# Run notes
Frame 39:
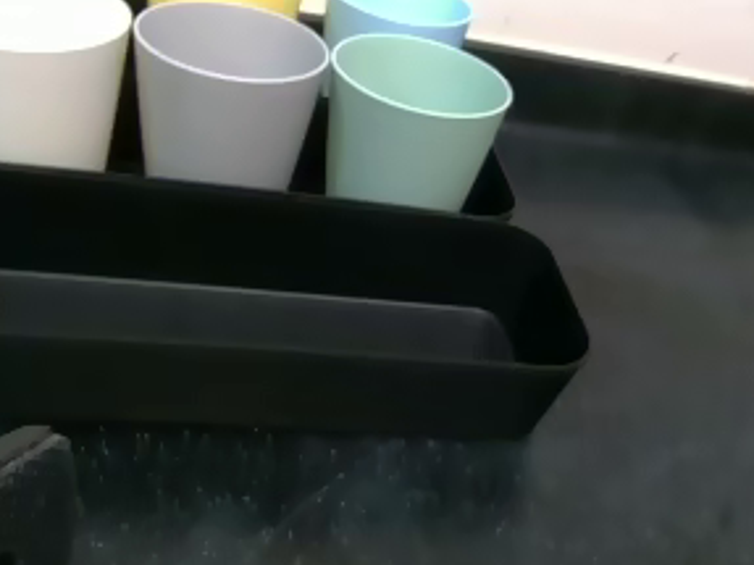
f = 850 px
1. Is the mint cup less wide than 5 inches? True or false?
true
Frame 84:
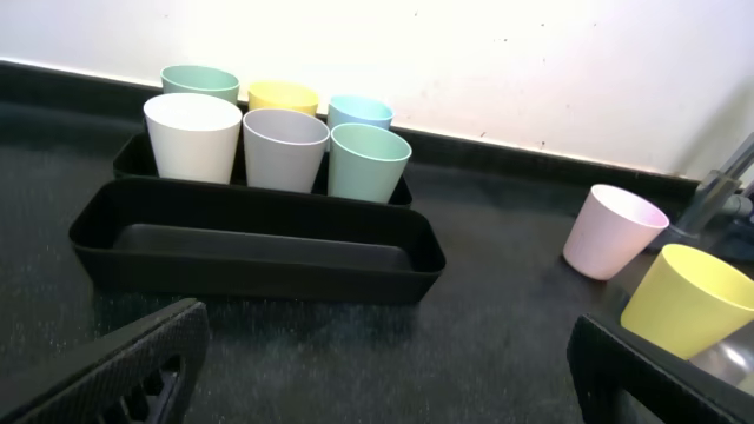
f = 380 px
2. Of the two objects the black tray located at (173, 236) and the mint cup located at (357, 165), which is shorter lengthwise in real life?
mint cup
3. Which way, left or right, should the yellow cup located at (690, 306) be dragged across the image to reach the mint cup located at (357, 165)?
left
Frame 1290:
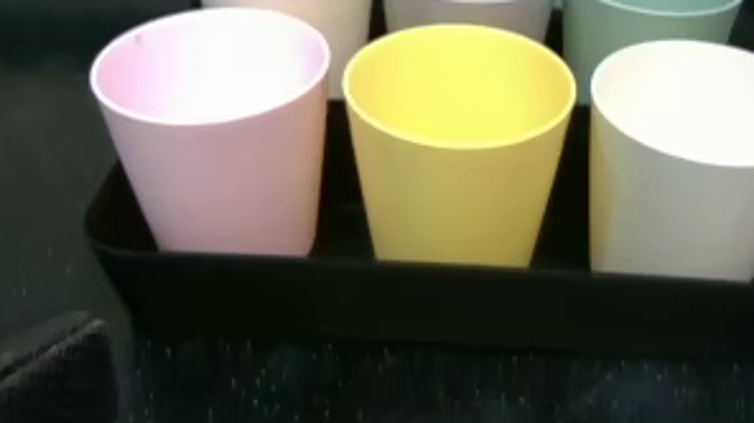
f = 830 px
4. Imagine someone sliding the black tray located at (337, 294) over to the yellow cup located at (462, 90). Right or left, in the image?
right
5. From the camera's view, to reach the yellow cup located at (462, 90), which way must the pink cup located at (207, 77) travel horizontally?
right
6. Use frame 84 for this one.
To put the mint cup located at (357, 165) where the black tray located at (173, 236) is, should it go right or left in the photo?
left
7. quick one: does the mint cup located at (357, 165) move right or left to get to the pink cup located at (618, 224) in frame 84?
right
